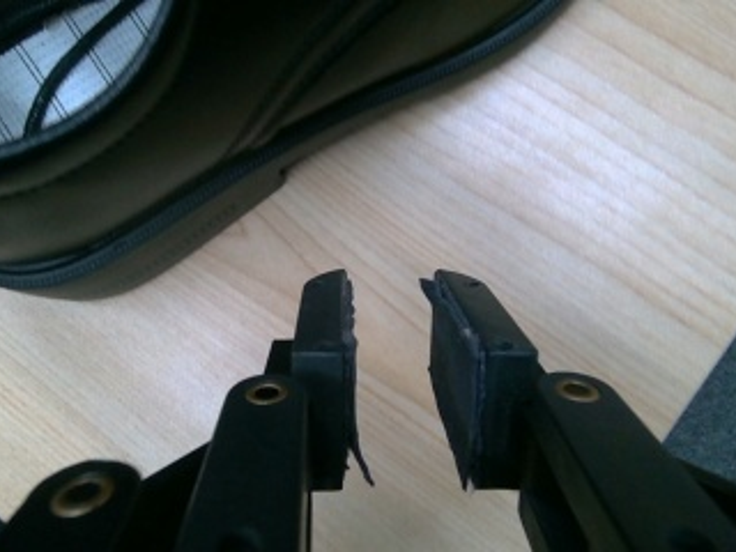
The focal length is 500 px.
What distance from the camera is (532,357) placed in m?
0.07

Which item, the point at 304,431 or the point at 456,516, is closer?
the point at 304,431

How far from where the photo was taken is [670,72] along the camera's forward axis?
0.16 meters

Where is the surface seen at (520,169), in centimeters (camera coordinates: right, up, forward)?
(4.8, 3.4, 16.0)

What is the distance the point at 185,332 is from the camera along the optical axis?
158 mm

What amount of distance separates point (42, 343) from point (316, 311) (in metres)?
0.12

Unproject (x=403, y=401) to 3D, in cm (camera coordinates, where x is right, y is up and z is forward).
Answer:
(1.1, -3.9, 15.5)

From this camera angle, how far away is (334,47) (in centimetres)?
10.9

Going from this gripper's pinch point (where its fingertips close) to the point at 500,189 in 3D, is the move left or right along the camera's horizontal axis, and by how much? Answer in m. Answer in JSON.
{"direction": "right", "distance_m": 0.037}

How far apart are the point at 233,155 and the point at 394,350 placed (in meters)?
0.07

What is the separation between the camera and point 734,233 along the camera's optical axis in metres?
0.16

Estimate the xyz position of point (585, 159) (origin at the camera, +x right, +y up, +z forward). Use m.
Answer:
(0.069, 0.037, 0.160)

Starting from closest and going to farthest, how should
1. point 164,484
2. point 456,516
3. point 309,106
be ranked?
1. point 164,484
2. point 309,106
3. point 456,516

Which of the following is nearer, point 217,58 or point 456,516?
point 217,58

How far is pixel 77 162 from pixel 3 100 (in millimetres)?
72

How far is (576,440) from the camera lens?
0.06m

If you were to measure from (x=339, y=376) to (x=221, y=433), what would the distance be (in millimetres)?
20

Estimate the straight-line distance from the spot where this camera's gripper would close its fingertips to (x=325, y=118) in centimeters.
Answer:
5.8

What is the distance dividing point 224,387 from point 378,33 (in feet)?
0.36

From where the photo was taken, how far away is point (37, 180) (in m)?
0.09

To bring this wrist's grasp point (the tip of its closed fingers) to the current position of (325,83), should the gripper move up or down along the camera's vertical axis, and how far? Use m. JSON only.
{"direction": "up", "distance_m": 0.052}

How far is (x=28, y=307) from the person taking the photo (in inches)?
6.29

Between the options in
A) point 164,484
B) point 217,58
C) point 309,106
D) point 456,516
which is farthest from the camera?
point 456,516

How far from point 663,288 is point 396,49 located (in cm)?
10.7

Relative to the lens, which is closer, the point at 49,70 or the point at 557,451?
the point at 557,451

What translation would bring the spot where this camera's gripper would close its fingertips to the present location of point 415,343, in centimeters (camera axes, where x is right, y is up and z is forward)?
(1.0, -1.5, 4.4)

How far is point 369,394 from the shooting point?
155mm
